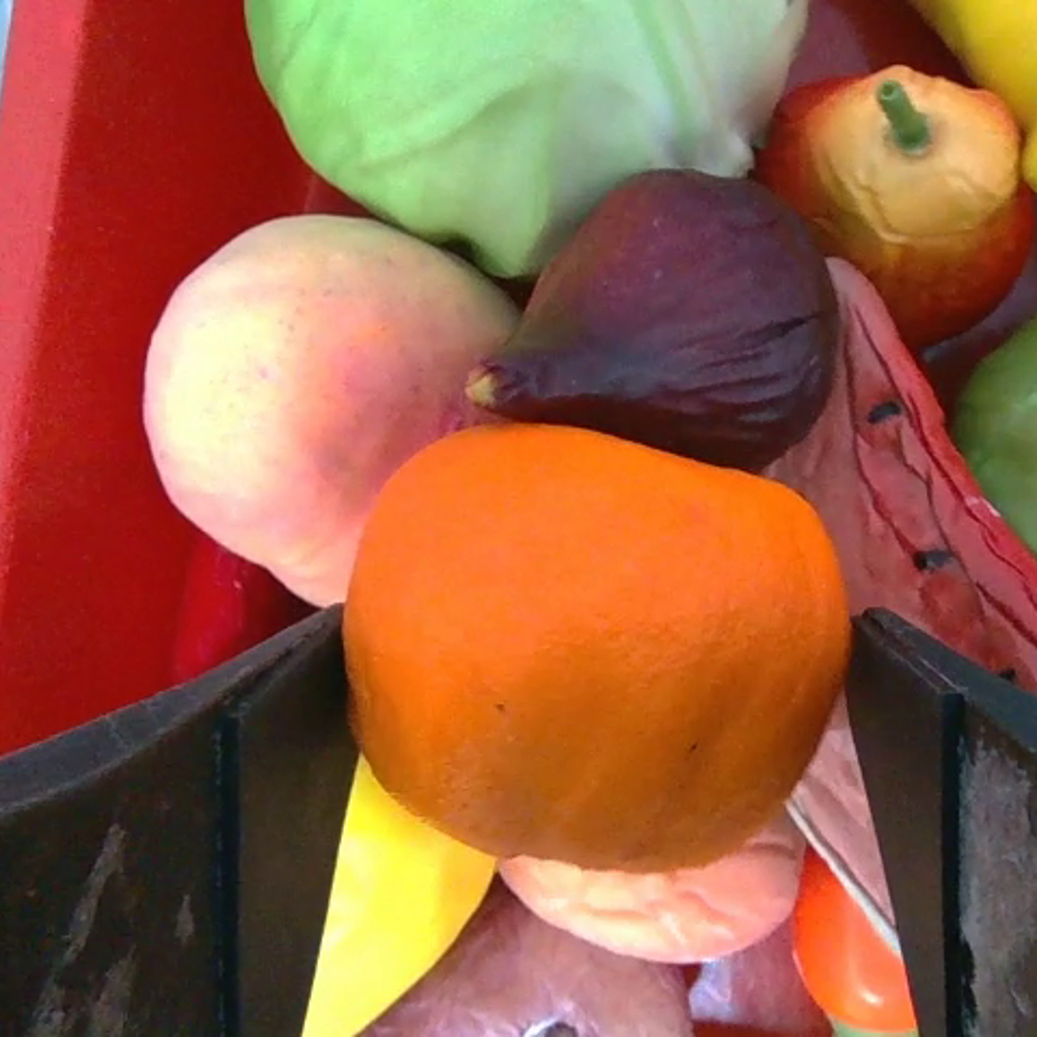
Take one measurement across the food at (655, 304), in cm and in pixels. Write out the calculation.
Real size ~ 4.6 cm
Endpoints: (542, 280), (835, 344)
Apparent size = sqrt((835 - 542)**2 + (344 - 280)**2) = 300 px
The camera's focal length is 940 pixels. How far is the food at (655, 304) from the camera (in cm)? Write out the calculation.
Distance from the camera = focal length * real size / apparent size = 940 * 4.6 / 300 = 14.4 cm
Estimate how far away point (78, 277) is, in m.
0.16
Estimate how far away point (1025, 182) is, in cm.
16.5
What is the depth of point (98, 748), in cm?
8.8
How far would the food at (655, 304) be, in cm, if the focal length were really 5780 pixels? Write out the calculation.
Distance from the camera = focal length * real size / apparent size = 5780 * 4.6 / 300 = 88.6 cm
